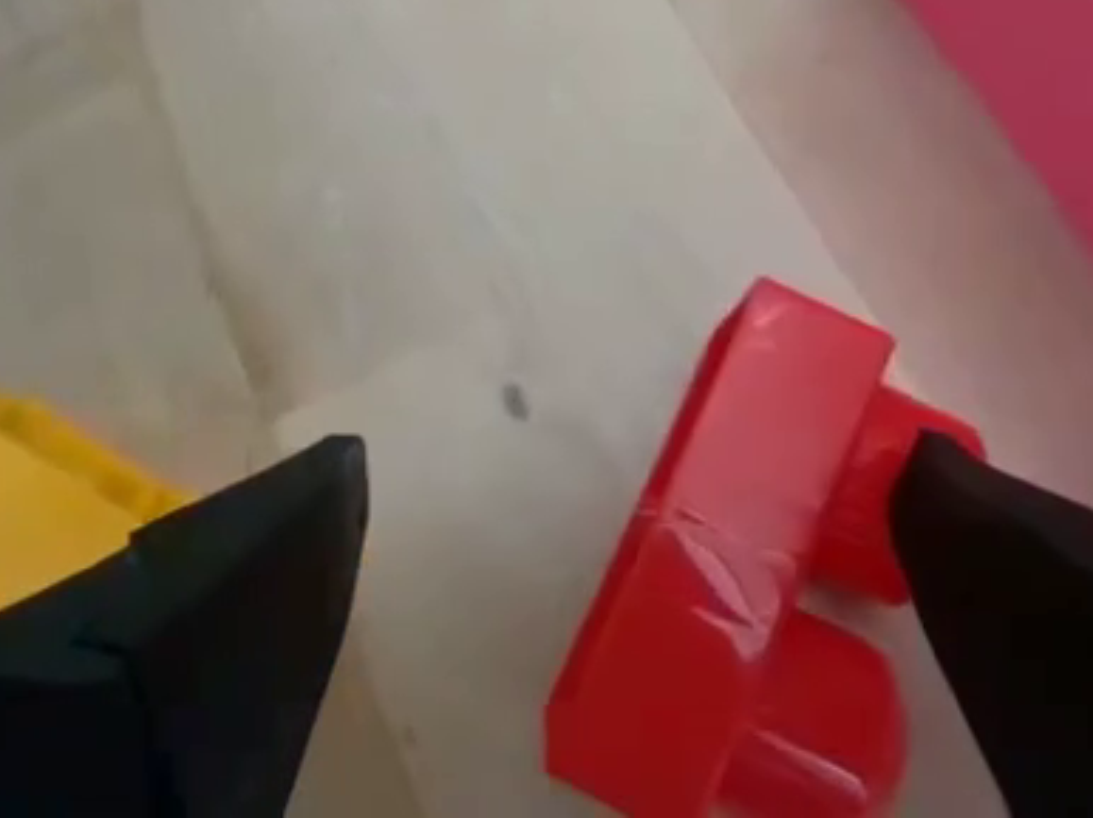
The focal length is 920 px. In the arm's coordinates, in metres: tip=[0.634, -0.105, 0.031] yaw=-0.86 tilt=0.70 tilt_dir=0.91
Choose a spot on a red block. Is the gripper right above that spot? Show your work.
Red block: at (760, 550)
Spot straight below the gripper: (640, 468)
Error right in the image ~ 0.013 m
Error up in the image ~ -0.010 m
Image right, in the arm's axes = (cos(yaw), sin(yaw)) = (cos(-0.86), sin(-0.86)) = (0.652, -0.758)
Image up, in the arm's axes = (-sin(yaw), cos(yaw)) = (0.758, 0.652)
Move = error right * image right + error up * image up = 0.013 * (0.652, -0.758) + (-0.010) * (0.758, 0.652) = (0.001, -0.016) m
Goal = tip + move = (0.634, -0.105) + (0.001, -0.016) = (0.635, -0.121) m
Length of the move = sqrt(0.001**2 + (-0.016)**2) = 0.016 m
Lined up (within 0.02 m)? 0.016 < 0.02, so yes
